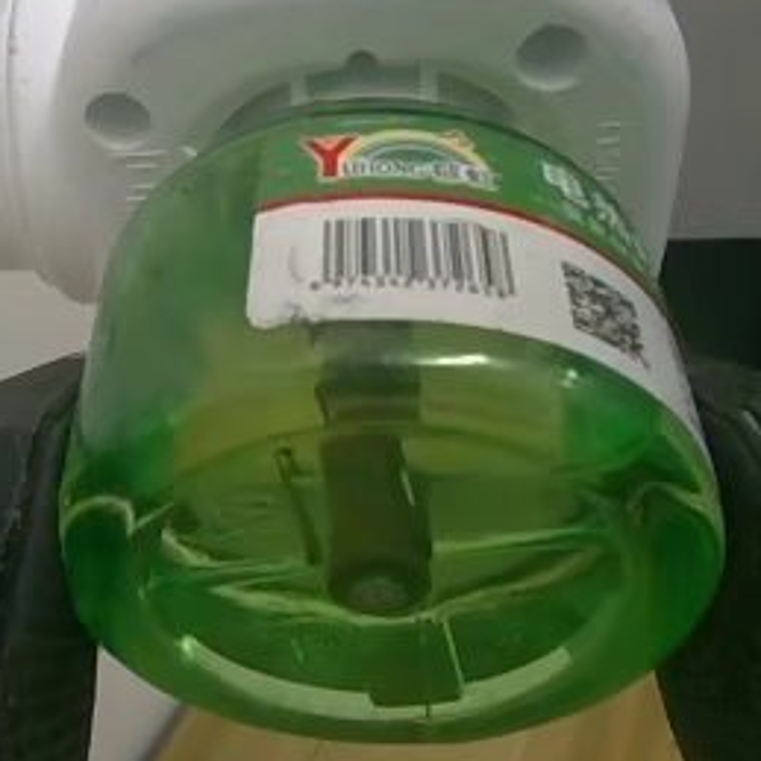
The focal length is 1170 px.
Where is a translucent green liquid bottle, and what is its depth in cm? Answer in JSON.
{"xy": [395, 498], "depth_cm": 6.7}
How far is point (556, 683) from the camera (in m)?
0.077
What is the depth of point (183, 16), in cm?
8.4
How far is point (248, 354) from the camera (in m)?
0.065
